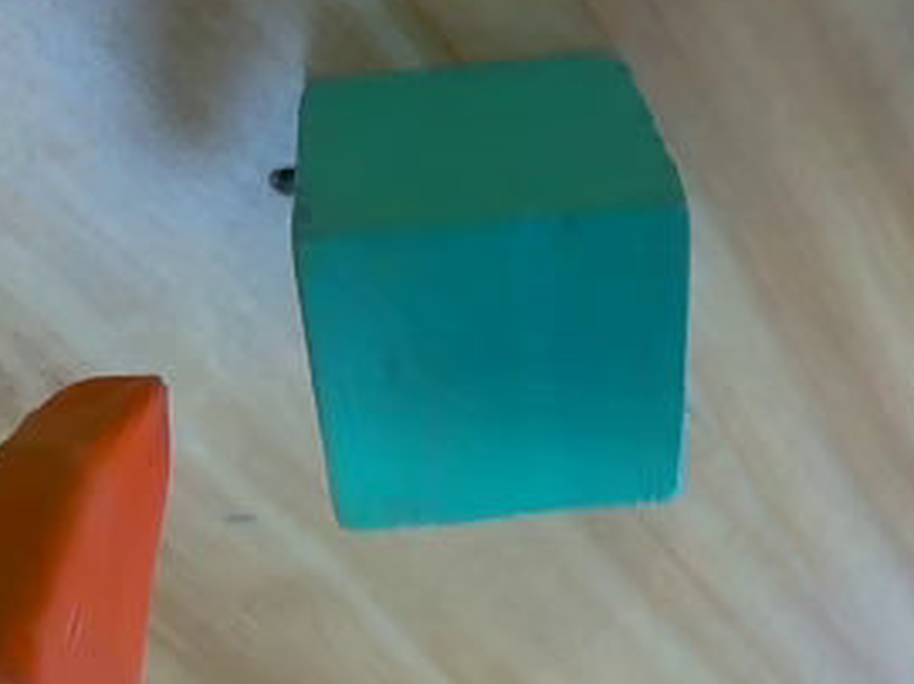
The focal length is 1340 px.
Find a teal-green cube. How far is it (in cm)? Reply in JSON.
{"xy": [492, 238], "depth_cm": 13.4}
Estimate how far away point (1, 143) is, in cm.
16.9
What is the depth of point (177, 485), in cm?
20.2
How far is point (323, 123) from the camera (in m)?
0.156
